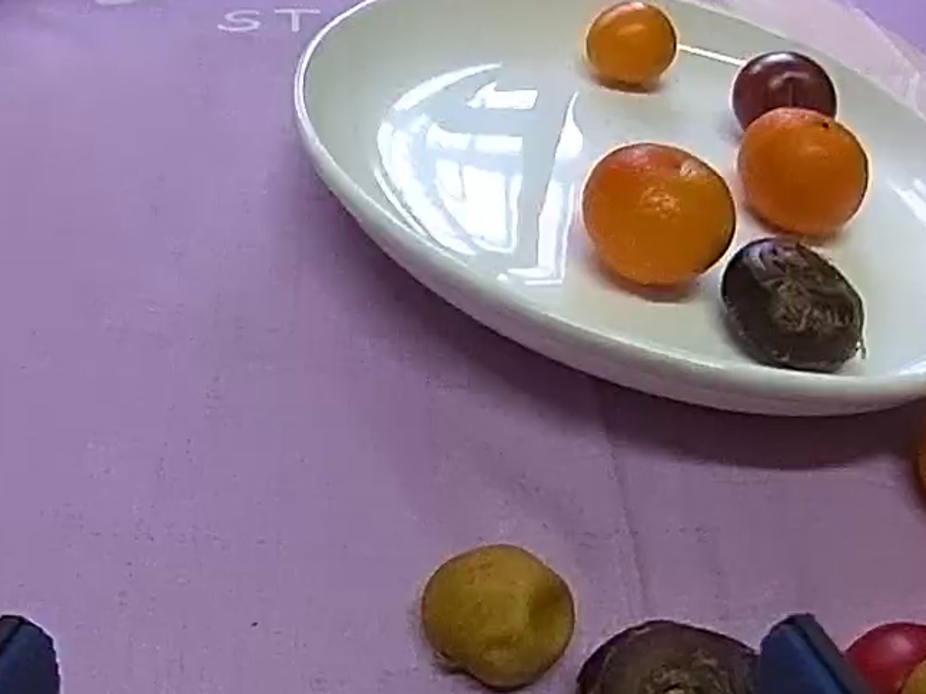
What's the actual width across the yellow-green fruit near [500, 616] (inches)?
Around 1.1 inches
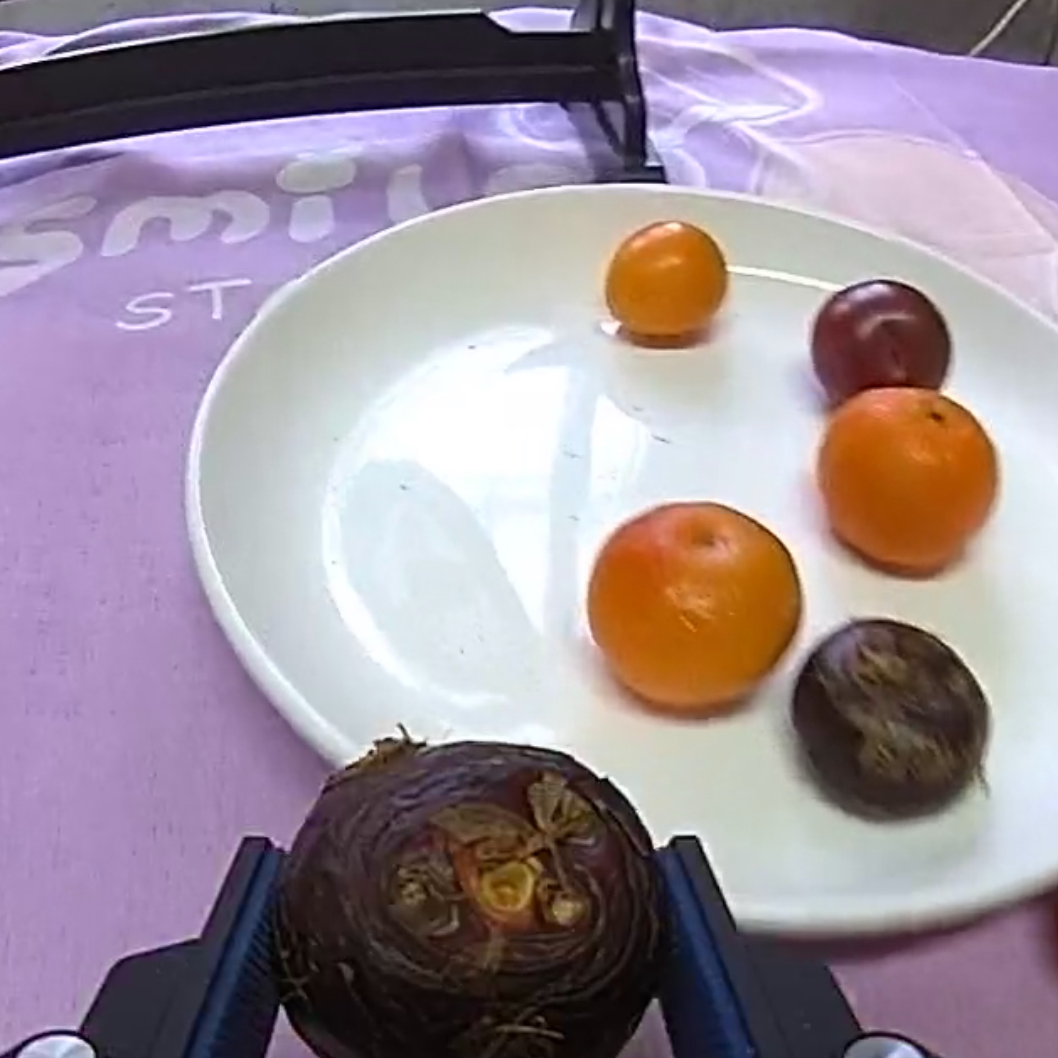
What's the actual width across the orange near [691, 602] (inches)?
Around 1.6 inches
